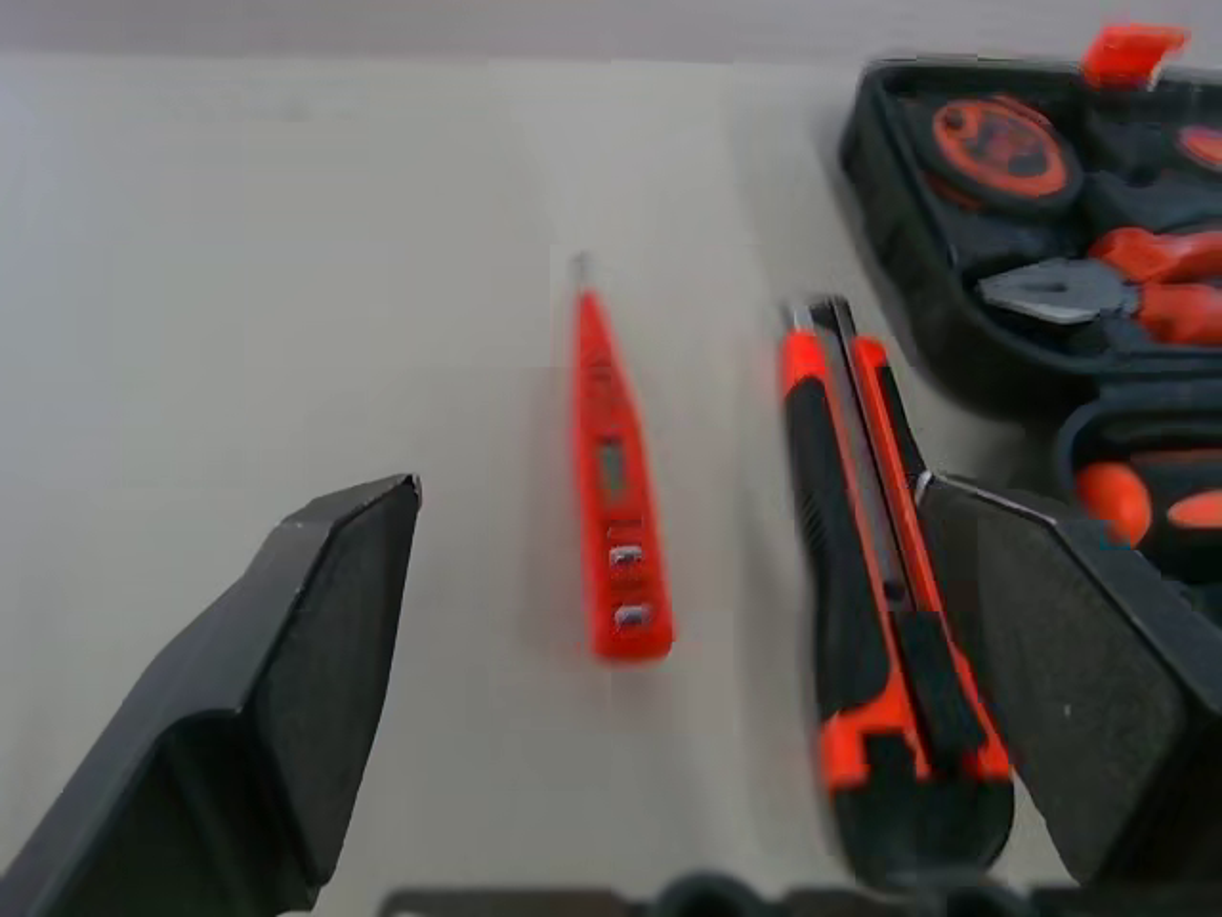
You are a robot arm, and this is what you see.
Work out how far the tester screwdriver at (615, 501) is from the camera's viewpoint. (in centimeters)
16.2 cm.
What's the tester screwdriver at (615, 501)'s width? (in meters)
0.015 m.
